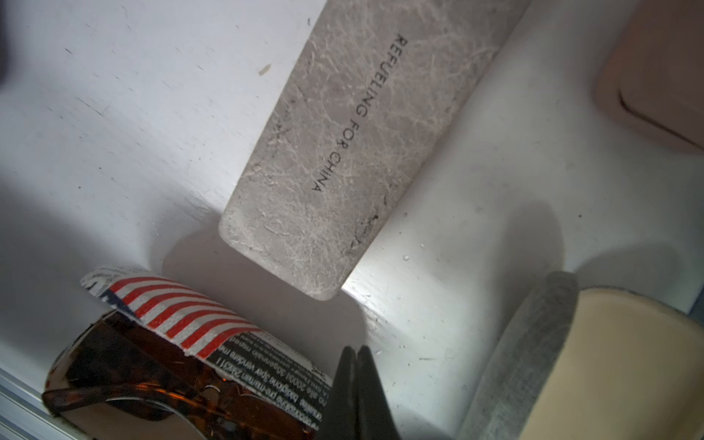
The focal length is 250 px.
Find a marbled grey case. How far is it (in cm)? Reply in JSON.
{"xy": [362, 133], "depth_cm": 10.3}
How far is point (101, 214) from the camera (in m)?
0.15
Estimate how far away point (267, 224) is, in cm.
11.4
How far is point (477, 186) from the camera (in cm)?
13.4
